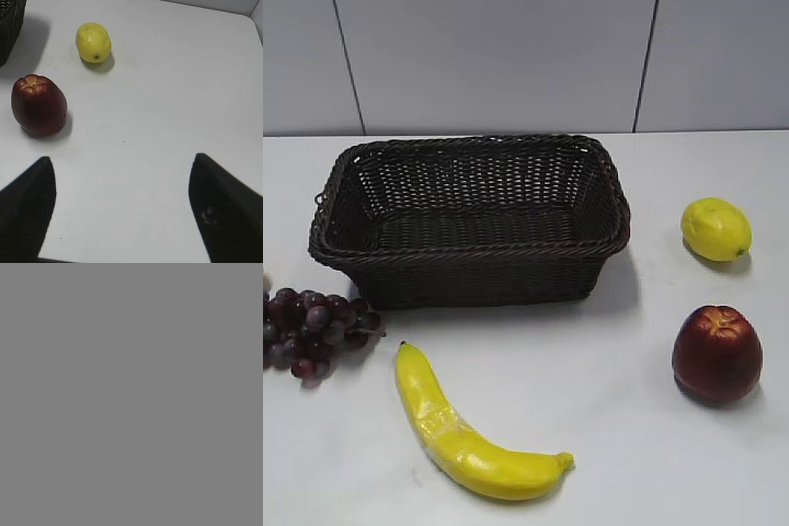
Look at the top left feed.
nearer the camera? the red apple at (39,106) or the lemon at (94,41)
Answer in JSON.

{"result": "red apple"}

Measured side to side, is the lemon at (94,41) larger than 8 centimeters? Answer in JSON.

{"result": false}

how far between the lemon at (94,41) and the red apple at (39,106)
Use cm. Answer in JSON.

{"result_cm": 17.2}

